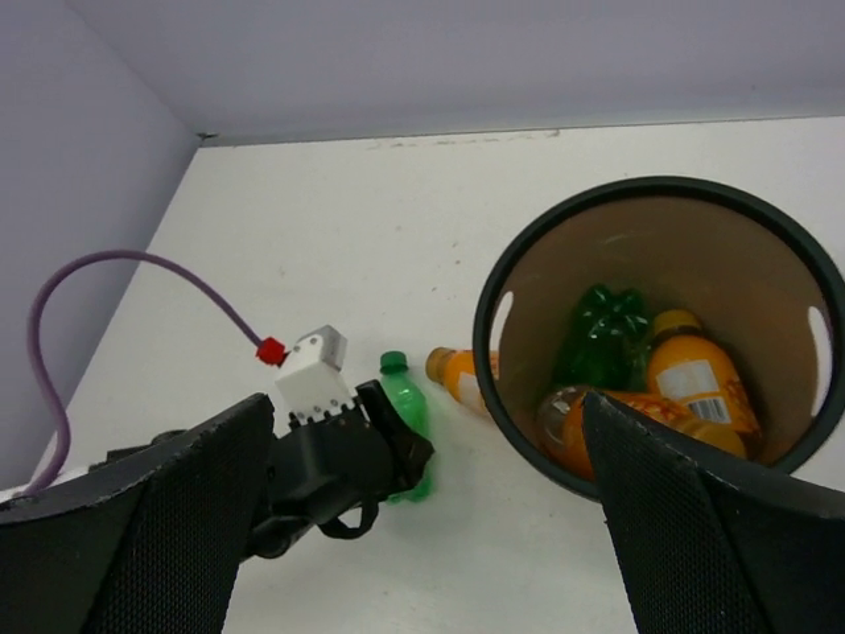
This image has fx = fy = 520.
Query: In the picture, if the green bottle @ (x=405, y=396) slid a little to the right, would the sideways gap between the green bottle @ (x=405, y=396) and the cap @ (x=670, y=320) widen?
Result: No
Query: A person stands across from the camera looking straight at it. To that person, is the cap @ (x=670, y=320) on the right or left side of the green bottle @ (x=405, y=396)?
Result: Left
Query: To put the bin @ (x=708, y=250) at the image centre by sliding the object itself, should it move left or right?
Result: Left
